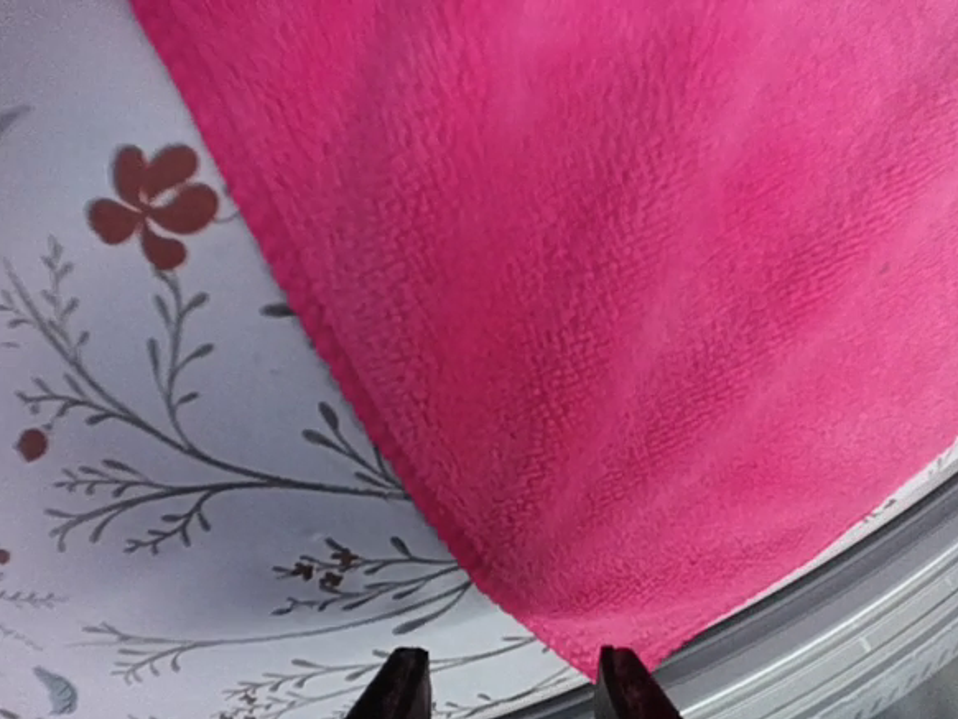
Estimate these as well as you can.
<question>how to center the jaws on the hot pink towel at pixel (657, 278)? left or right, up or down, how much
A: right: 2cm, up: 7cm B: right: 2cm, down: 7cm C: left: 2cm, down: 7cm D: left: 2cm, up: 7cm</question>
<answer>A</answer>
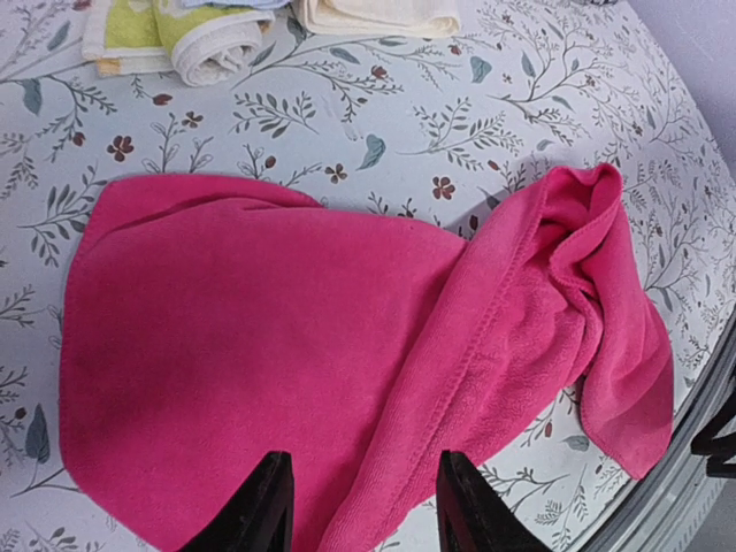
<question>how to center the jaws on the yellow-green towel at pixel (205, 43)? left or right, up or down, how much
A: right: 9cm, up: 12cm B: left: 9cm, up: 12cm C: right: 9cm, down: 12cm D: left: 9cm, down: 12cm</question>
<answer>B</answer>
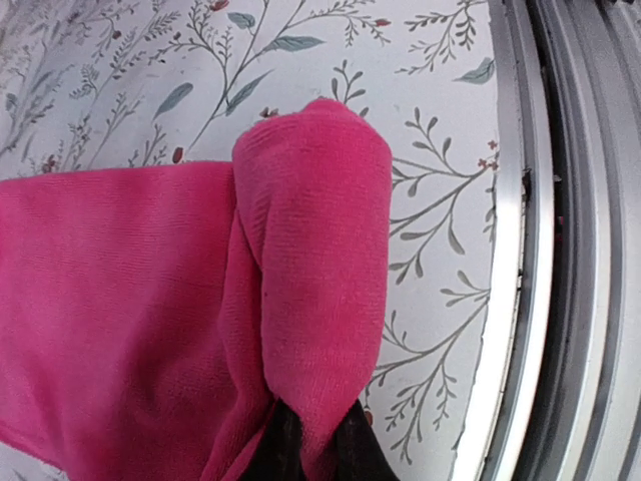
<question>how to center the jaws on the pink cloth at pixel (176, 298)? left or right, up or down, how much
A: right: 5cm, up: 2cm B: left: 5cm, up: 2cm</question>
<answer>B</answer>
